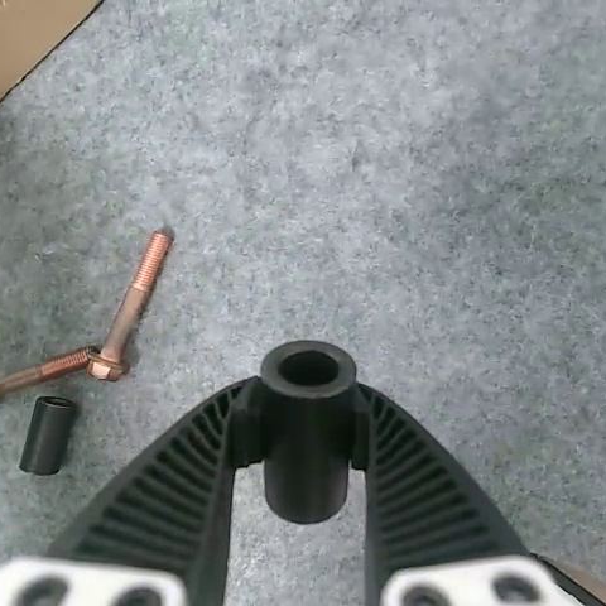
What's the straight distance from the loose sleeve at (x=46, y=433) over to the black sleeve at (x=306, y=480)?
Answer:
About 198 millimeters.
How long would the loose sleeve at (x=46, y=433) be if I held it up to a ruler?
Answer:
About 38 millimeters.
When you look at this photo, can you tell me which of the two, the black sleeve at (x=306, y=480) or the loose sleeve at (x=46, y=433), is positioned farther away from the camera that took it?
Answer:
The loose sleeve.
